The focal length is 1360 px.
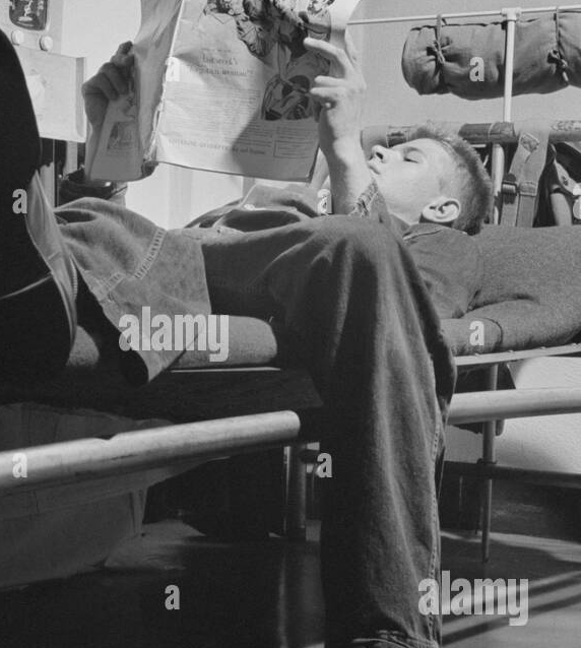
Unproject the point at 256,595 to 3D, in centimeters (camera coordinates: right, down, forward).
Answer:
(-5, 43, 216)

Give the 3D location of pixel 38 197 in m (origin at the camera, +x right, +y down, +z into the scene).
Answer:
(-0.19, -0.10, 1.04)

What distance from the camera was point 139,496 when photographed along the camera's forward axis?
2376 mm

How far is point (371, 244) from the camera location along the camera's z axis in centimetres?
133

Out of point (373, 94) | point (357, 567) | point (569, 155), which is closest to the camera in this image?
point (357, 567)

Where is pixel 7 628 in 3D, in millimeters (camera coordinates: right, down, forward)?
(-398, 429, 1882)

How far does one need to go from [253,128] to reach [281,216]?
0.36ft

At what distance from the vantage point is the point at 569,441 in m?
2.77

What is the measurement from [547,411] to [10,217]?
95 cm

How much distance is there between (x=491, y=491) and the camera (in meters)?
2.64

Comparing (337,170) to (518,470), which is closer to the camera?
(337,170)

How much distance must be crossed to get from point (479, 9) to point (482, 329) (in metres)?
1.34

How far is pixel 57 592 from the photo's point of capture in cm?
212

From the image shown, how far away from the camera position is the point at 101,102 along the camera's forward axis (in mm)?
1763

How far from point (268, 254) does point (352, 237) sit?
10 centimetres

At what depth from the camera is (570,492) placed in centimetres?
275

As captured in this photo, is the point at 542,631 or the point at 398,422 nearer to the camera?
the point at 398,422

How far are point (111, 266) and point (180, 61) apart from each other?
490 millimetres

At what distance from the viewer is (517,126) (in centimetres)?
244

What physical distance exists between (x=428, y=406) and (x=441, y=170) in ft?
2.60

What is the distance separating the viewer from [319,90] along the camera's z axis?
5.35 feet

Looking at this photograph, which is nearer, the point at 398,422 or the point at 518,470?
the point at 398,422

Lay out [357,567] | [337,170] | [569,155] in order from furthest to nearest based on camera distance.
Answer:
[569,155] → [337,170] → [357,567]
